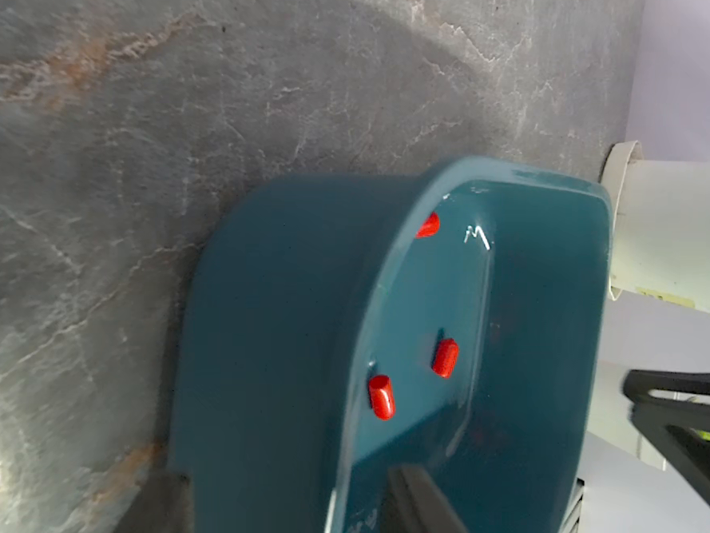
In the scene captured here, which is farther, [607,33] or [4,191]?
[607,33]

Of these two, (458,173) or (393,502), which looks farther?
(458,173)

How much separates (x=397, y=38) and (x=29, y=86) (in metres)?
0.150

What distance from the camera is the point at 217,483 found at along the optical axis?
0.125 m

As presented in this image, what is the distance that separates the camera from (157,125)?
0.419ft

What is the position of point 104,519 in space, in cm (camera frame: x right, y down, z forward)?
(-6.6, 6.1, 14.0)

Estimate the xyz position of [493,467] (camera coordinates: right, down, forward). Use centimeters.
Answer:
(6.5, 9.0, 29.3)

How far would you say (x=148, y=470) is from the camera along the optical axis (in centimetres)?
15.0

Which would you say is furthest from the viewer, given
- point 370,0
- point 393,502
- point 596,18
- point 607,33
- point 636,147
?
point 636,147

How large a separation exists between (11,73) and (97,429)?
8.2 centimetres

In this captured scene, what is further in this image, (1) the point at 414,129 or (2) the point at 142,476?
(1) the point at 414,129

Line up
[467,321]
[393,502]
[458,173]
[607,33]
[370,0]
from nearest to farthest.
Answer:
[393,502] < [458,173] < [370,0] < [467,321] < [607,33]

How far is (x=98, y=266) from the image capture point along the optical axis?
0.122 metres

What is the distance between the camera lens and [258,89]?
6.08 inches

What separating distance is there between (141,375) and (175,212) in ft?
0.136

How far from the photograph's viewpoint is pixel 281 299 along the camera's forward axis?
0.119 metres

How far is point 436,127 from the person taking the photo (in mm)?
255

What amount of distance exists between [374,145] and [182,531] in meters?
0.154

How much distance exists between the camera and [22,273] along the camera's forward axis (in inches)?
4.23

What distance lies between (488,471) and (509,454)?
1.5 cm

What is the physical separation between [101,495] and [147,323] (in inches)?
1.66

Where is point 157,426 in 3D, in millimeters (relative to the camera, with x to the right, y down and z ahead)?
(-55, 41, 149)

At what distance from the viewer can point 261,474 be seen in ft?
0.378
